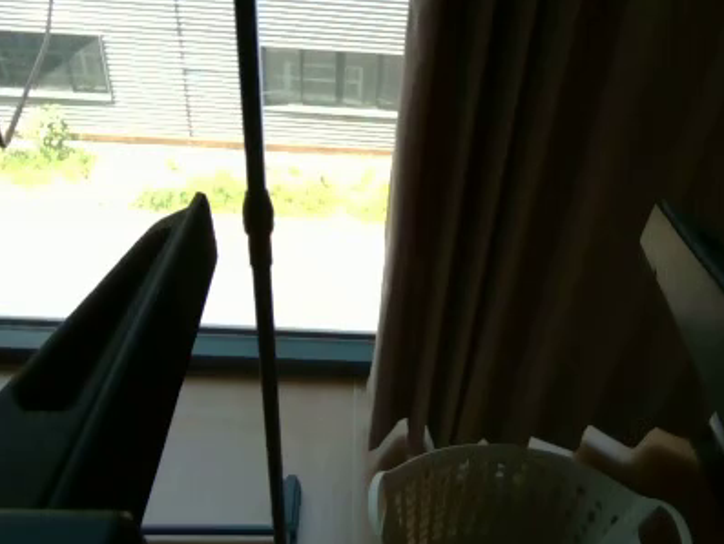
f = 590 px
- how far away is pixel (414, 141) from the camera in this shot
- 1002 mm
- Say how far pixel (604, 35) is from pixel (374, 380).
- 858 mm
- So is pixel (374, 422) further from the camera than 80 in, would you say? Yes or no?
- No
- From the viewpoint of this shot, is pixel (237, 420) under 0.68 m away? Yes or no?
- No
